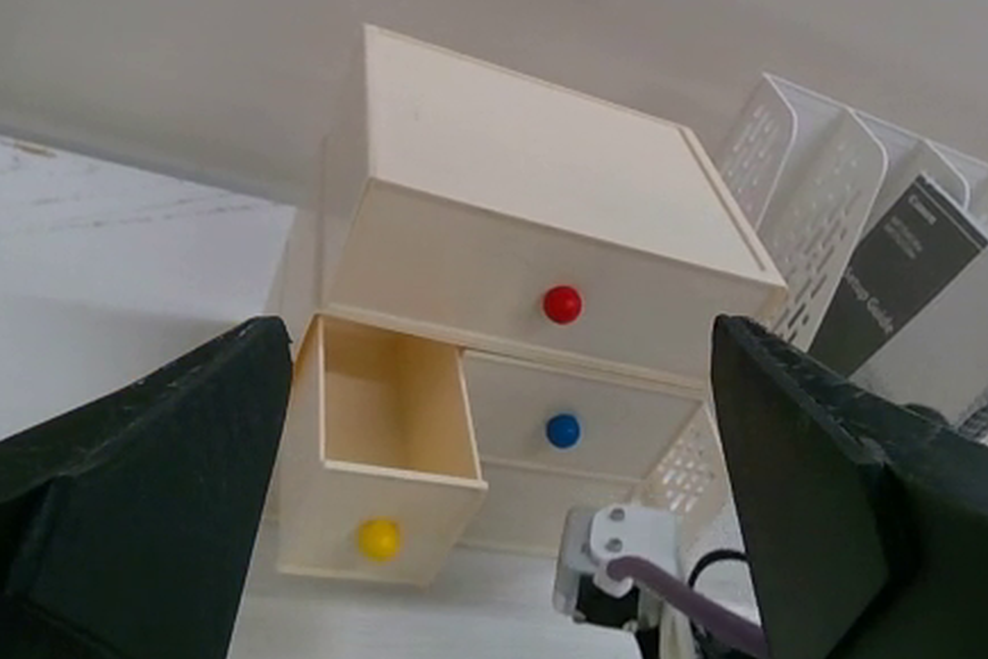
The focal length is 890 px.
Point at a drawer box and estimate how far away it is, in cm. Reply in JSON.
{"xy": [378, 446], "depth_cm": 47.9}
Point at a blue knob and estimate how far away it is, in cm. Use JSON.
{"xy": [564, 430], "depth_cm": 48.7}
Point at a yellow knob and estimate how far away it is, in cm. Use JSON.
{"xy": [378, 537], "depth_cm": 38.2}
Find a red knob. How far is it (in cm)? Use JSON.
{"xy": [559, 303], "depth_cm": 43.6}
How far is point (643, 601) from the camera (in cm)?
33.1
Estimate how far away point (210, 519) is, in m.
0.11
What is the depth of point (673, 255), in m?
0.44
